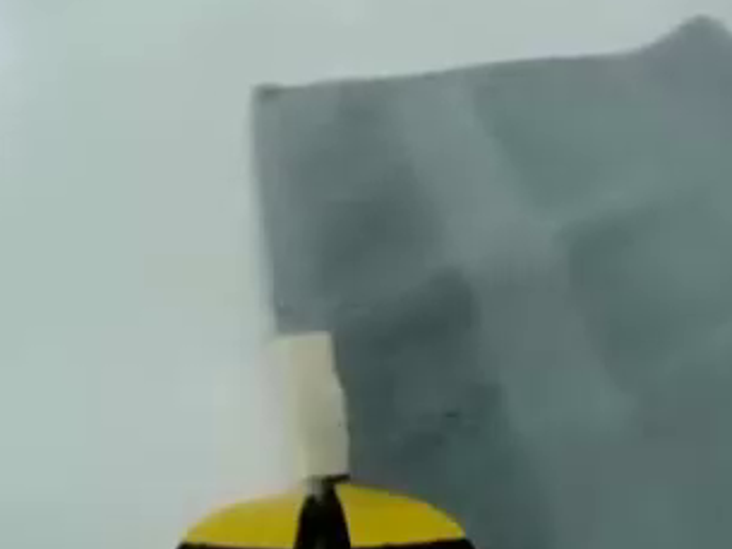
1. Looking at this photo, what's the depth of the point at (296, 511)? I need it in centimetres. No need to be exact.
10 cm.
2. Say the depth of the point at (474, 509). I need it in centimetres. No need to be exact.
11 cm.
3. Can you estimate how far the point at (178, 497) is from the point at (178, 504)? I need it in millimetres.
2 mm.
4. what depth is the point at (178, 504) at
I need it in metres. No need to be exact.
0.11 m.
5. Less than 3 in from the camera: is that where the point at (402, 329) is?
No.
